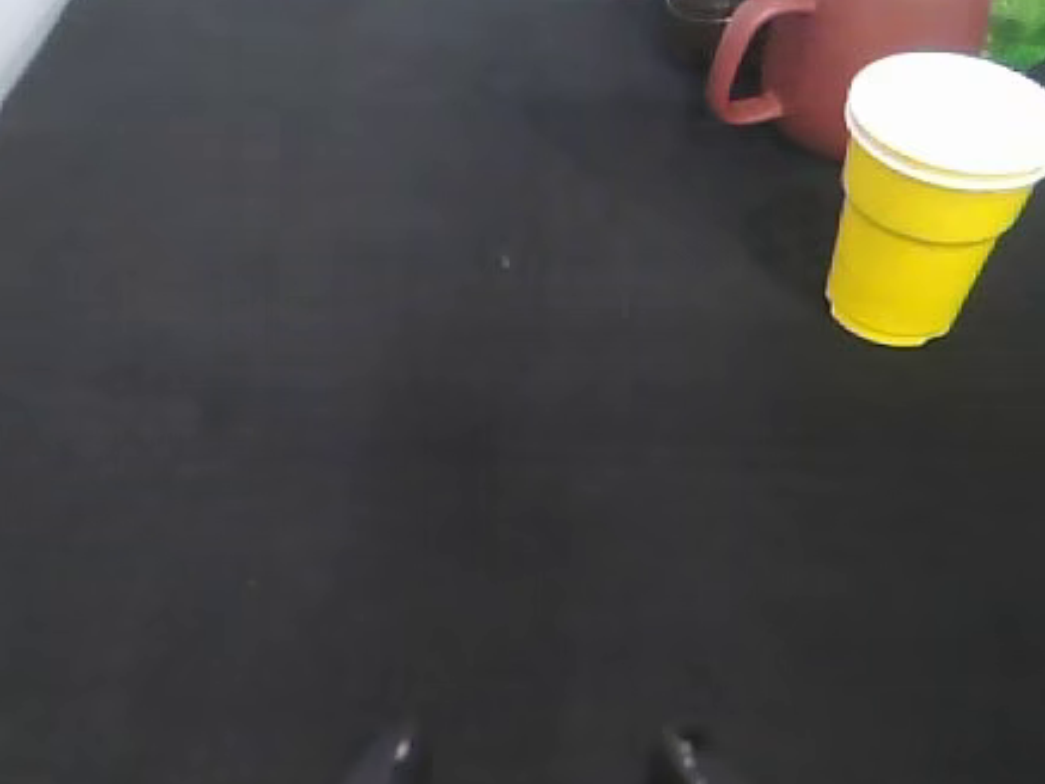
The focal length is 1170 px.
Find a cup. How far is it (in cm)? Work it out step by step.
Position in the image: (957, 135)
Edge pixels: (849, 145), (995, 240)
Size in the image = √((995 - 849)² + (240 - 145)²) = 174 px
Physical size ≈ 5.8 cm
Depth = focal length · physical size / size in the image = 1170 · 5.8 / 174 = 39.0 cm
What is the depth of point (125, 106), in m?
0.532
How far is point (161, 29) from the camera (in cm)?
57.7
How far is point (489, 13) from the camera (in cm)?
59.7
